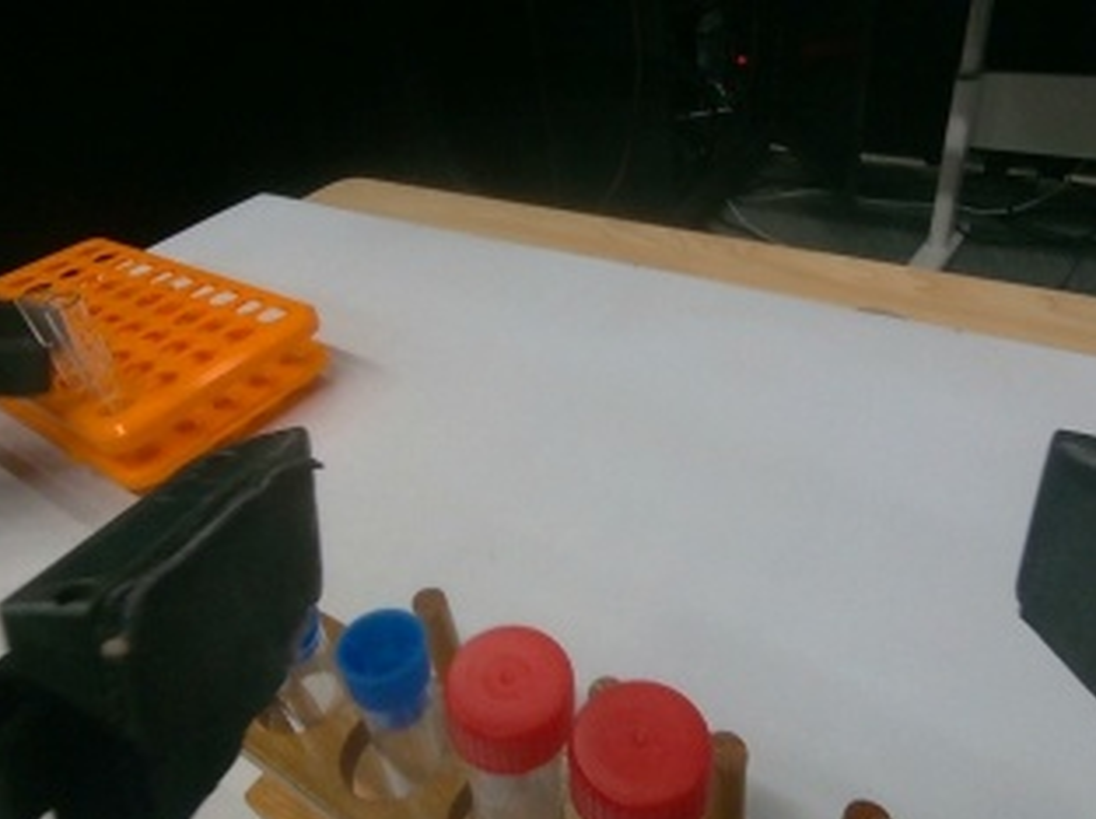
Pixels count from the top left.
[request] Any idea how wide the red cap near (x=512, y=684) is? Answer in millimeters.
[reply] 19 mm
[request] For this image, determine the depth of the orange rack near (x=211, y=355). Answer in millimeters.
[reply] 382 mm
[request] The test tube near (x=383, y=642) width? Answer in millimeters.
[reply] 13 mm
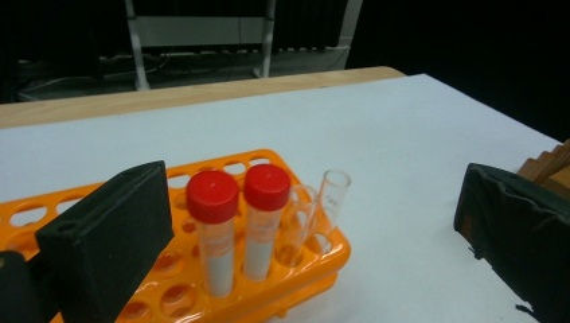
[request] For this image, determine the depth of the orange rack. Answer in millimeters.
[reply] 157 mm
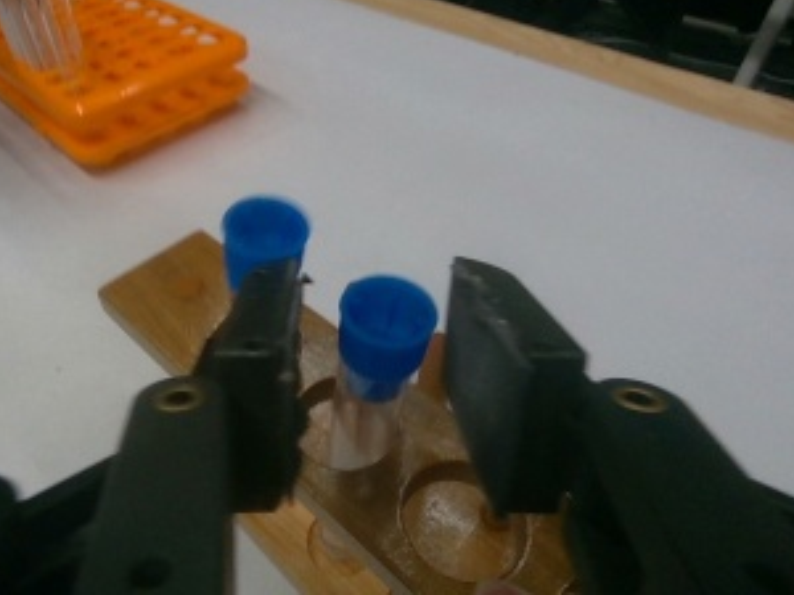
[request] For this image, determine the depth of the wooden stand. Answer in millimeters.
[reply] 108 mm
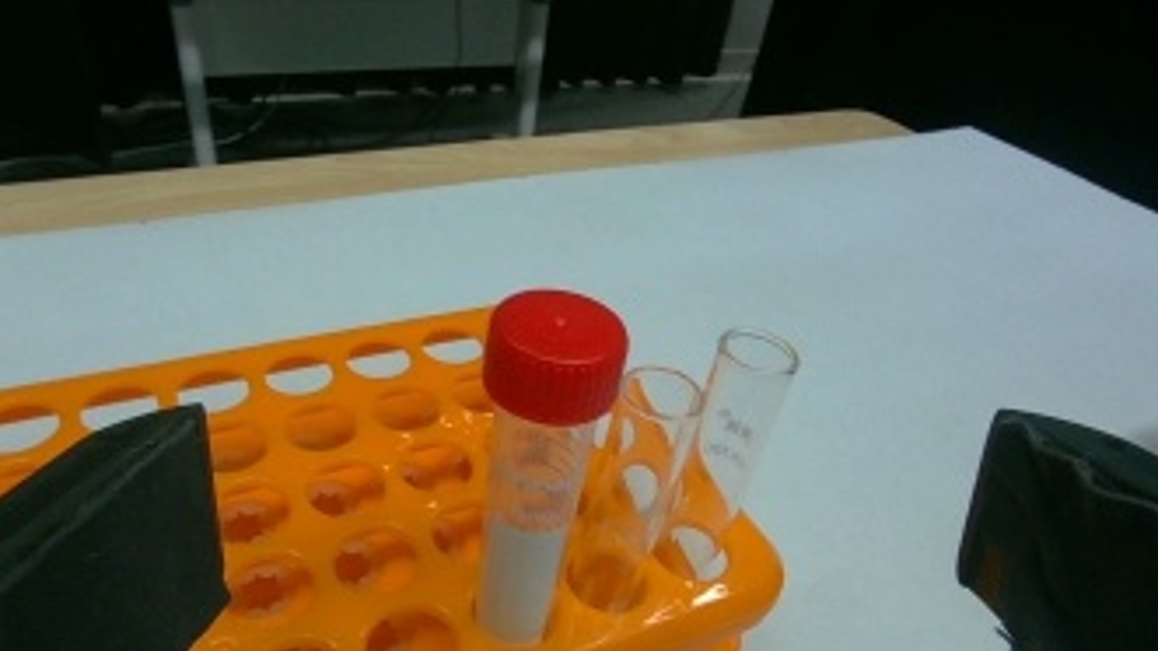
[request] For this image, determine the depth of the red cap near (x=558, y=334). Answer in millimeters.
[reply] 109 mm
